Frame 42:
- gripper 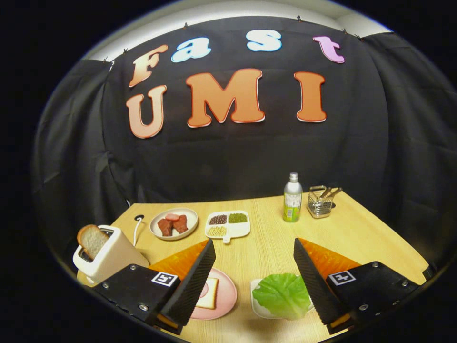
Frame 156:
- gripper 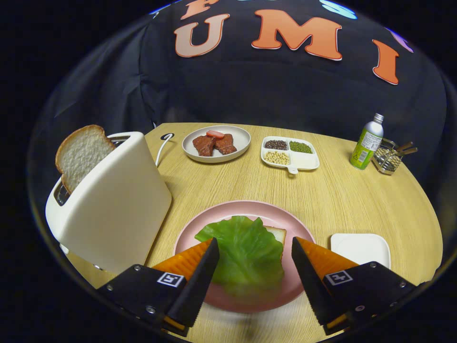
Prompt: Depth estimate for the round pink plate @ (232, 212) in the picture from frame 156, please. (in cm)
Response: 25

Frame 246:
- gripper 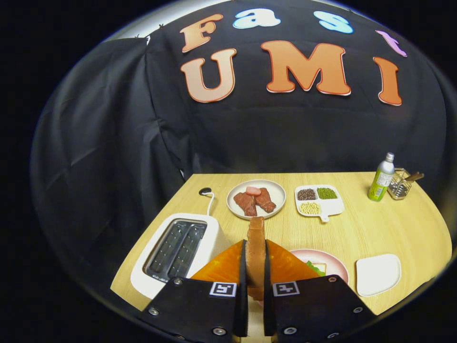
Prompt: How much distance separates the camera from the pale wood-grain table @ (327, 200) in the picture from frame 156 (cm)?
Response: 27

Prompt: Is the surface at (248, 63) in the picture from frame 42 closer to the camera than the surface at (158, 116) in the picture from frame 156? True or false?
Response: true

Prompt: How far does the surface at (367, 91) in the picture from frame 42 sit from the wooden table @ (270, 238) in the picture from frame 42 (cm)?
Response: 95

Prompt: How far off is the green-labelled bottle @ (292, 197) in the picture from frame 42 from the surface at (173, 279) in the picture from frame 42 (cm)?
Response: 44

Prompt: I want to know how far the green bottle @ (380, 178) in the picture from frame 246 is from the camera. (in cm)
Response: 31

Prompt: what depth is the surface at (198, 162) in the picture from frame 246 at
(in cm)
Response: 98

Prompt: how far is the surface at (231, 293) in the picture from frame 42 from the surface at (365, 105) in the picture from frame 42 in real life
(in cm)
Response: 103

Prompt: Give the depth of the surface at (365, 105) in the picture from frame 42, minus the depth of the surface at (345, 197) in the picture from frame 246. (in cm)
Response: 9

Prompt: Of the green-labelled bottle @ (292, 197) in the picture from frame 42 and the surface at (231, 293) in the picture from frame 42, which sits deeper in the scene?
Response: green-labelled bottle @ (292, 197) in the picture from frame 42

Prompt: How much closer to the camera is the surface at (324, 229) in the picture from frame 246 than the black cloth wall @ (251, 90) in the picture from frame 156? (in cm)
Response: 26

